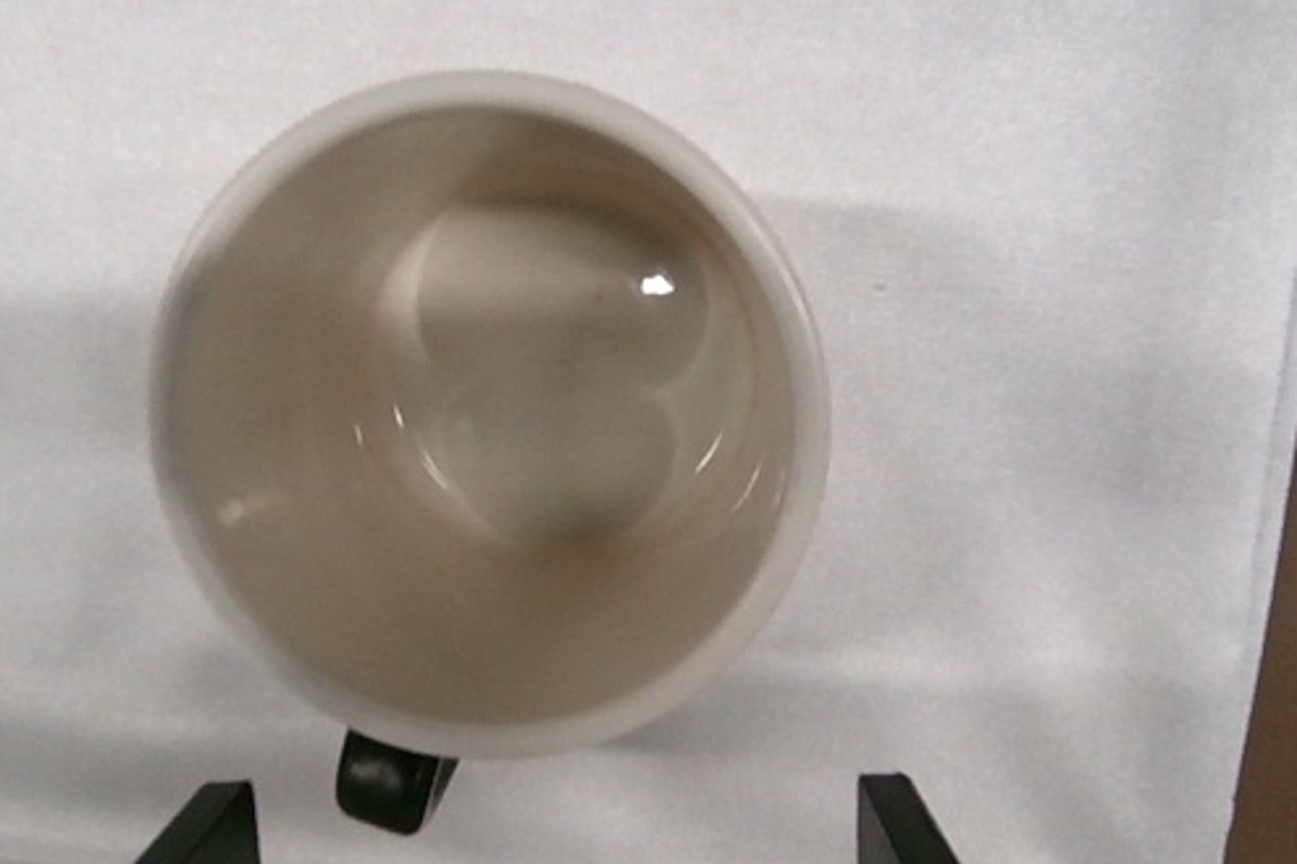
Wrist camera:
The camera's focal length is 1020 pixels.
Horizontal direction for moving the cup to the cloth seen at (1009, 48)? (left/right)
right

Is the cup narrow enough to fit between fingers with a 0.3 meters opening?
yes

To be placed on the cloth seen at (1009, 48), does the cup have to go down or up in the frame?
up

